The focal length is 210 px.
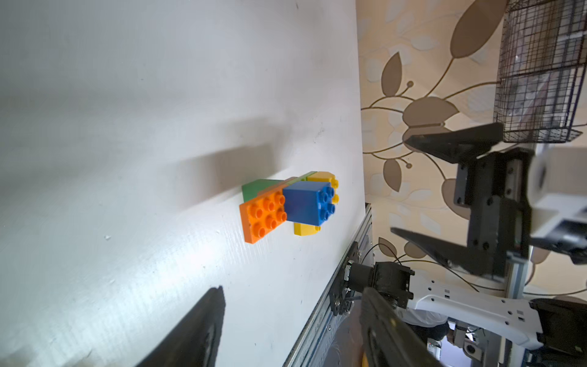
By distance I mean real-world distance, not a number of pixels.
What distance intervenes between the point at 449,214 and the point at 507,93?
0.356 meters

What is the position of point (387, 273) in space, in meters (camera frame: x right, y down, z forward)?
(0.213, 0.192, 0.462)

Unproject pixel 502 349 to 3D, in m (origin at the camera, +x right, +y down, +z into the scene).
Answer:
(0.415, 0.309, 0.403)

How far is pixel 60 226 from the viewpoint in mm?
118

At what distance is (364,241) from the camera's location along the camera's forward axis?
695mm

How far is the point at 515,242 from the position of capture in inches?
7.74

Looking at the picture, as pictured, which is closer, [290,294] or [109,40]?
[109,40]

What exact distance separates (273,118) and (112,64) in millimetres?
168

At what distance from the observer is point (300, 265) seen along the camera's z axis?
1.137ft

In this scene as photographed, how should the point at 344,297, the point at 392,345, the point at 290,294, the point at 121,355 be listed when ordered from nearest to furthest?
the point at 392,345
the point at 121,355
the point at 290,294
the point at 344,297

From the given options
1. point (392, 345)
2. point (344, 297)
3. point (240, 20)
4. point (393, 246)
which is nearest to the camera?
point (392, 345)

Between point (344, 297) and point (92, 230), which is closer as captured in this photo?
point (92, 230)

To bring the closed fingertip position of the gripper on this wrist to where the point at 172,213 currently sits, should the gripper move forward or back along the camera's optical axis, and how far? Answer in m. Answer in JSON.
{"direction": "forward", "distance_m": 0.074}

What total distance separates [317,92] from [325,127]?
6.6 centimetres

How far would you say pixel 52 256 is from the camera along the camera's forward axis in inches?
4.55

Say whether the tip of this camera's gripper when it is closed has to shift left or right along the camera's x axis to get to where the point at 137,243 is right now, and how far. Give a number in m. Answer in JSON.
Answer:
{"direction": "left", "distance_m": 0.114}

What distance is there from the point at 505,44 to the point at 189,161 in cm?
65.2

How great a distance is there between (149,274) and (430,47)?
29.41 inches

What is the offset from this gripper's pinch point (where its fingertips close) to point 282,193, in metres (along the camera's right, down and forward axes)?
(-0.011, -0.041, 0.102)

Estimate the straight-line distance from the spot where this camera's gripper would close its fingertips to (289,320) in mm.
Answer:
275

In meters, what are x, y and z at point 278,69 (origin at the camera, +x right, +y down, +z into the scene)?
(-0.019, -0.145, 0.279)

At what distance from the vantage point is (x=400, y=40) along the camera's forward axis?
582 mm

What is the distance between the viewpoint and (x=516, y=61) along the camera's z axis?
0.408m

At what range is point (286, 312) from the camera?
0.316 m

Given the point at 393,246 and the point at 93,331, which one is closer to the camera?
the point at 93,331

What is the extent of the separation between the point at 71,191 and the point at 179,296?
0.109 meters

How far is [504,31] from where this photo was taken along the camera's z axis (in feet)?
1.461
